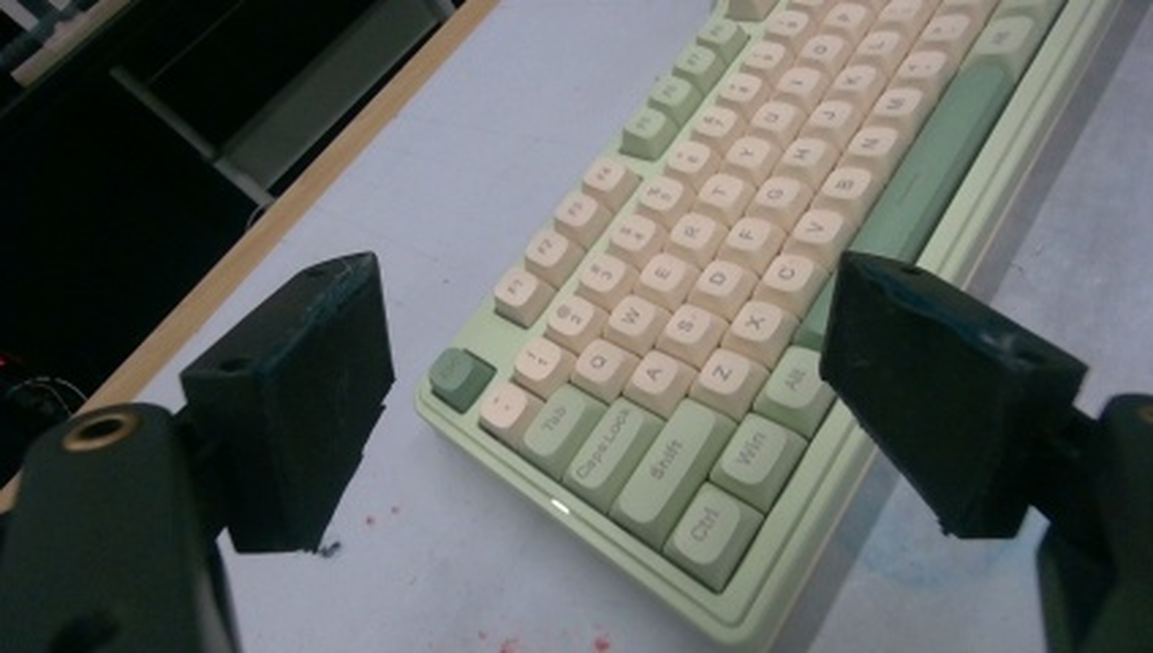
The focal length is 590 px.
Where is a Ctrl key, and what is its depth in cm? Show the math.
Location: (705, 545)
Endpoints: (690, 573), (735, 498)
Span in the image = √((735 - 690)² + (573 - 498)²) = 87 px
Physical span ≈ 2.2 cm
Depth = focal length × physical span / span in the image = 590 × 2.2 / 87 = 14.9 cm
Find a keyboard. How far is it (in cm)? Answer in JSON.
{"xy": [838, 126], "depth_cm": 20.2}
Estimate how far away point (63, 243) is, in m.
1.350
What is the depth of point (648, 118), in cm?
23.6
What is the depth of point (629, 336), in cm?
19.1
